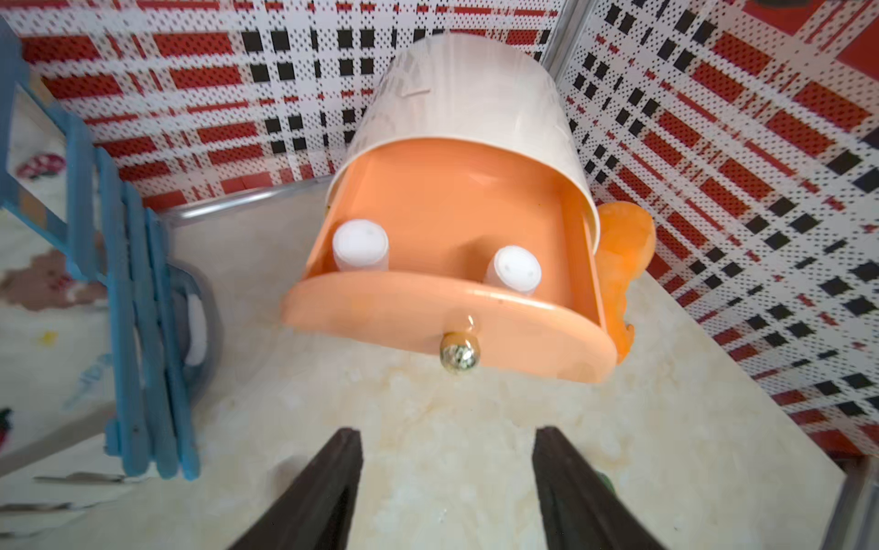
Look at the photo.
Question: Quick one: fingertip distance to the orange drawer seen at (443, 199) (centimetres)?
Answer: 19.8 cm

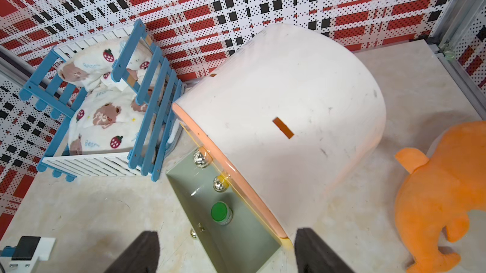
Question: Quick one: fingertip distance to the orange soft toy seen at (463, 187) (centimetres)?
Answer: 35.0 cm

